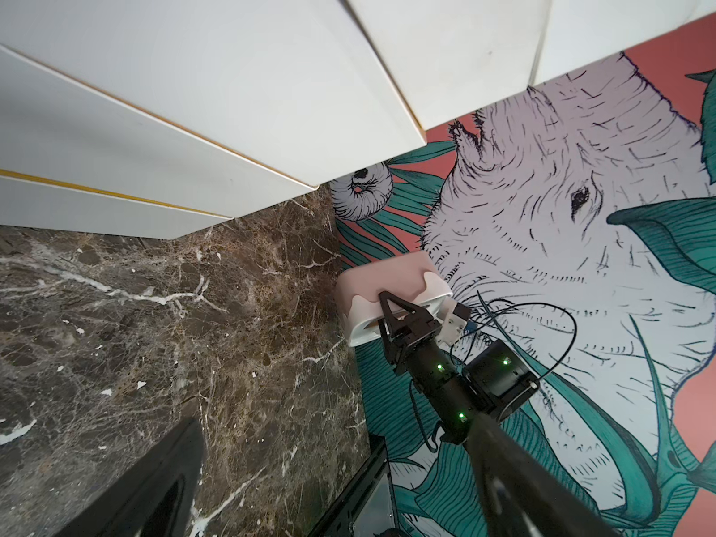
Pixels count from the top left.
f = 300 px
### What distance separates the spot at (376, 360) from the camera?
~73.7 cm

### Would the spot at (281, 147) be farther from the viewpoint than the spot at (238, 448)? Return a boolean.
false

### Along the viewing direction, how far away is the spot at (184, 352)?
~31.1 cm

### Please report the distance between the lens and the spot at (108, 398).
~24.2 cm

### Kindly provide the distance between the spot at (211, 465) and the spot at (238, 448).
~3.8 cm

